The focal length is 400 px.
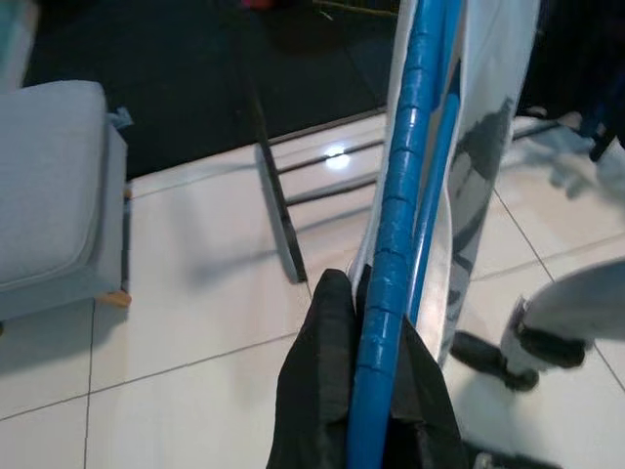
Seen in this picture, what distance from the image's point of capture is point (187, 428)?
2.696ft

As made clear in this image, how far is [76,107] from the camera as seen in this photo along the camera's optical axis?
883 mm

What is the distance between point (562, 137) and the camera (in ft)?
3.693

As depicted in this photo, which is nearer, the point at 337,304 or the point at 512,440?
the point at 337,304

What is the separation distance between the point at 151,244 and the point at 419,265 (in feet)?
3.458

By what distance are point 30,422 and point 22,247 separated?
445 millimetres

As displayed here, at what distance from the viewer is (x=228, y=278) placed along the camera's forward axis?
0.976 metres

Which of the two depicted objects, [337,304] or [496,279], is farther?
[496,279]

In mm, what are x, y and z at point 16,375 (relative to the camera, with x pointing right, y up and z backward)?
(-698, -327, -916)

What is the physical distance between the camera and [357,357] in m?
0.065

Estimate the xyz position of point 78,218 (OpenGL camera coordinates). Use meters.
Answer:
(-0.434, 0.031, -0.718)

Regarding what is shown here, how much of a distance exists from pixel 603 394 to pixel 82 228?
40.83 inches

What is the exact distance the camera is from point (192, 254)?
3.344ft

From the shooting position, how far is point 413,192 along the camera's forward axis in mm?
73

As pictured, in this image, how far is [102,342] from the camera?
93.1 centimetres

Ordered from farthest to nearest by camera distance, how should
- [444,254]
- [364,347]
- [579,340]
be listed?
[579,340], [444,254], [364,347]

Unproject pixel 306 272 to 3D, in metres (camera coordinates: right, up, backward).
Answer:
(-0.021, -0.087, -0.935)

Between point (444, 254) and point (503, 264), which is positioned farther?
point (503, 264)

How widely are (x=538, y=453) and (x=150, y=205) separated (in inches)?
42.49

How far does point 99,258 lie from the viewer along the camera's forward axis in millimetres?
778

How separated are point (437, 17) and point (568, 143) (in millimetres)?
1262

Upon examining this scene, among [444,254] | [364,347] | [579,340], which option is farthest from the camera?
[579,340]

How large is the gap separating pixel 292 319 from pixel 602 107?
2.737 feet
